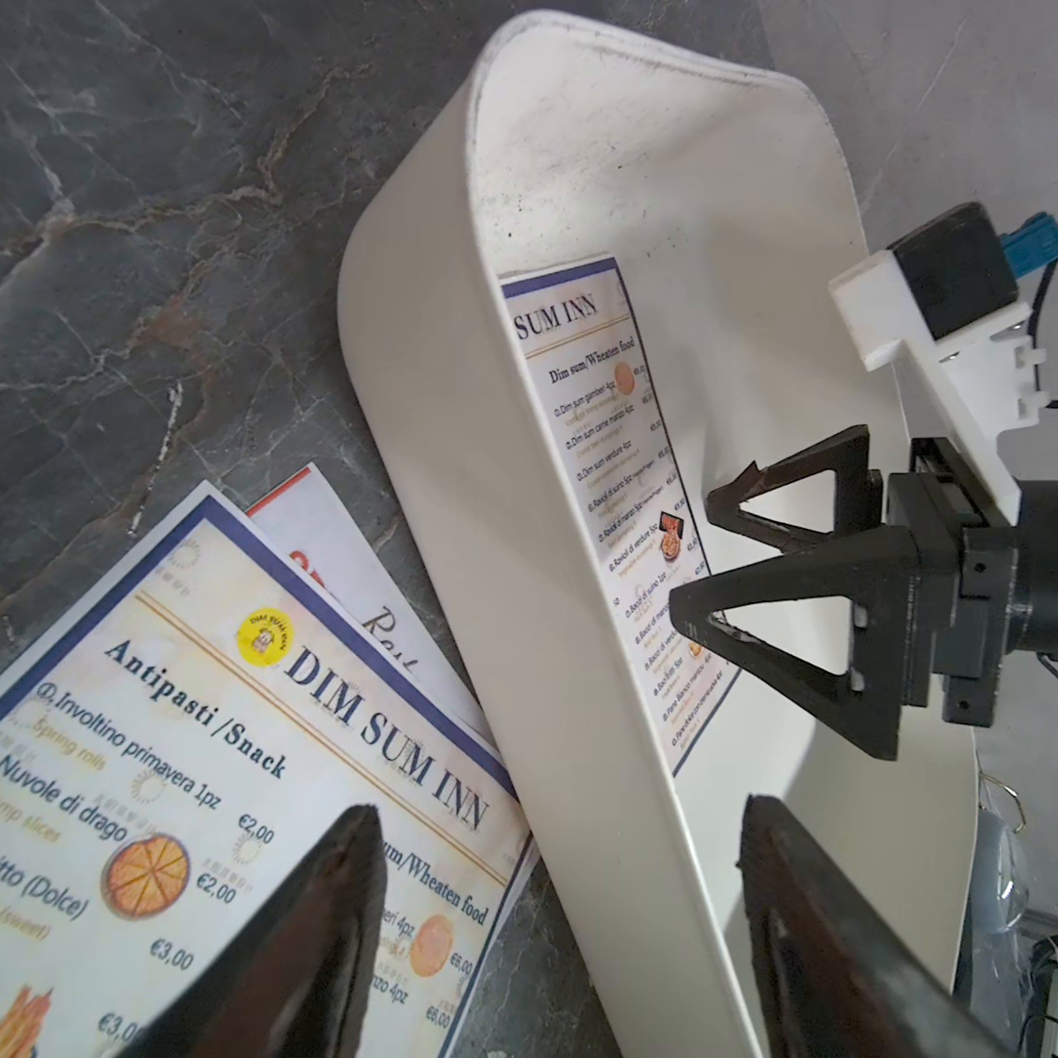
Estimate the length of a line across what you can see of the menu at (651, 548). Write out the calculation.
Real size ≈ 20.0 cm
Edges: (556, 269), (709, 718)
Apparent size = sqrt((709 - 556)^2 + (718 - 269)^2) = 474 px
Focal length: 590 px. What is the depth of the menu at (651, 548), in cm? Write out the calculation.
Distance = focal length * real size / apparent size = 590 * 20.0 / 474 = 24.9 cm
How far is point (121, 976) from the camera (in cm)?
11.9
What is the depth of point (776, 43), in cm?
48.4
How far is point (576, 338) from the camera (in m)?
0.238
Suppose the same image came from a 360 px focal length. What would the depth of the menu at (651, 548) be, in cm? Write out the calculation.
Distance = focal length * real size / apparent size = 360 * 20.0 / 474 = 15.2 cm
